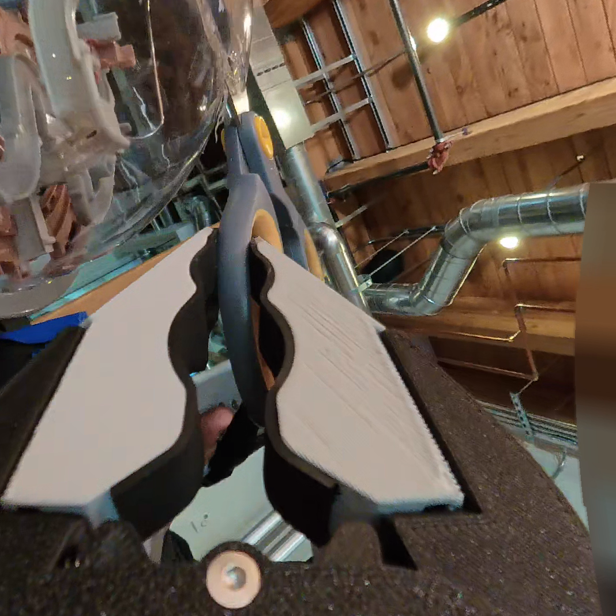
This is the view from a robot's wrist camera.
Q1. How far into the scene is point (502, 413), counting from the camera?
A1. Roughly 3299 millimeters.

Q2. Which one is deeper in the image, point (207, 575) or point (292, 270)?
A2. Point (292, 270).

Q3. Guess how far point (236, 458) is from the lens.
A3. Roughly 284 millimeters.

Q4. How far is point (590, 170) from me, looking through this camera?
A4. Roughly 2695 millimeters.

